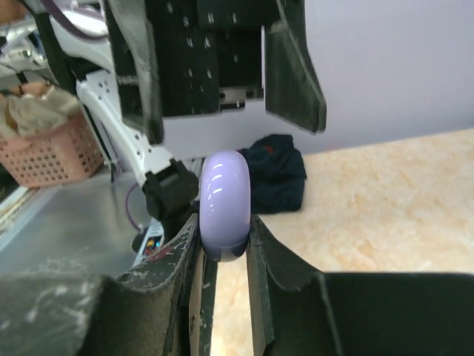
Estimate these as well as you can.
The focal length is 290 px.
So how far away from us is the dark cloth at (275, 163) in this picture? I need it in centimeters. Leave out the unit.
61
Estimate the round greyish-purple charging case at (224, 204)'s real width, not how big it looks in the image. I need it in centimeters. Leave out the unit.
2
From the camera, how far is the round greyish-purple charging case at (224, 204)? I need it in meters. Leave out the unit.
0.11
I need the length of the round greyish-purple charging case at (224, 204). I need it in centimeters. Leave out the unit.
4
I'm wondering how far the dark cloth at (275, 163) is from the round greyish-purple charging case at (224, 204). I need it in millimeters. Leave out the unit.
515
